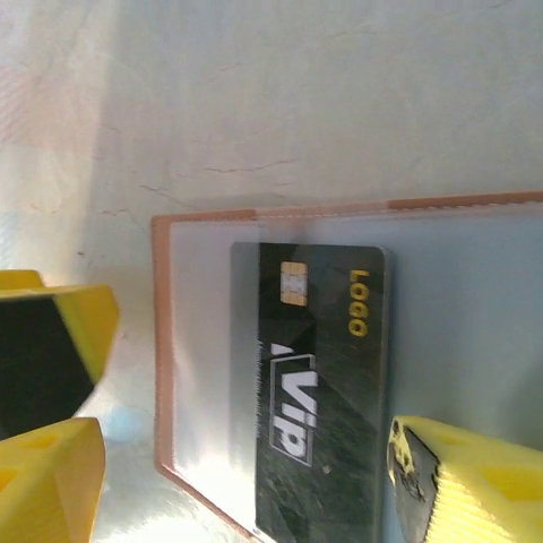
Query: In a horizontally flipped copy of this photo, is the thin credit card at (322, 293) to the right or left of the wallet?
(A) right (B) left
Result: (A) right
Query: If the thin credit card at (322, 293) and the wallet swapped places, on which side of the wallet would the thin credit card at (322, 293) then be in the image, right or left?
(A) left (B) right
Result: (B) right
